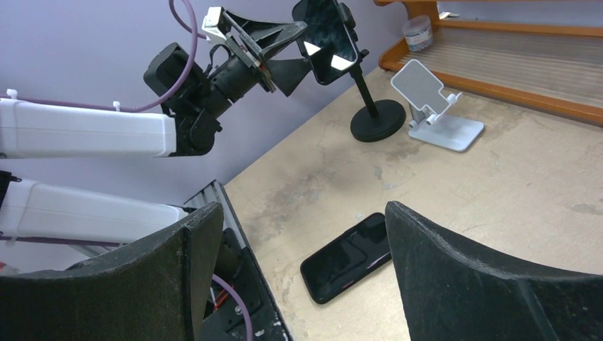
If the camera swivels sideways, in which direction, right or left, is the white folding stand seen at 444,131 lost before it is ever centred?
Left
Which side of the photo is the white folding stand seen at 444,131 not on, right or left?
Left
